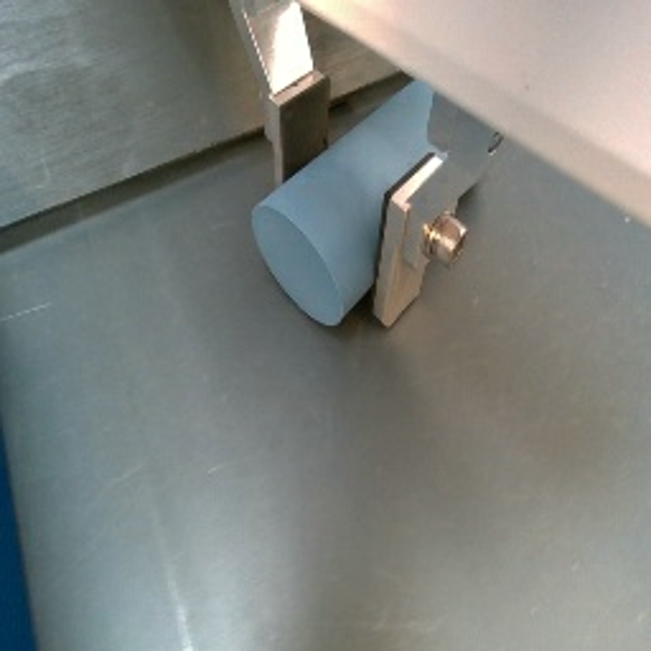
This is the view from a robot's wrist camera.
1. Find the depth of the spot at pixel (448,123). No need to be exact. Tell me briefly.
I'd say 4 in.
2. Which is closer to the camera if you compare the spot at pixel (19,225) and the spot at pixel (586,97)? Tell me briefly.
The nearer one is the spot at pixel (586,97).
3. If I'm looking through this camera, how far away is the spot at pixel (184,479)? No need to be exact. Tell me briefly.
Roughly 4 in from the viewpoint.
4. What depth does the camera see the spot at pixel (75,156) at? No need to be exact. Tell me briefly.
It's 6 in away.
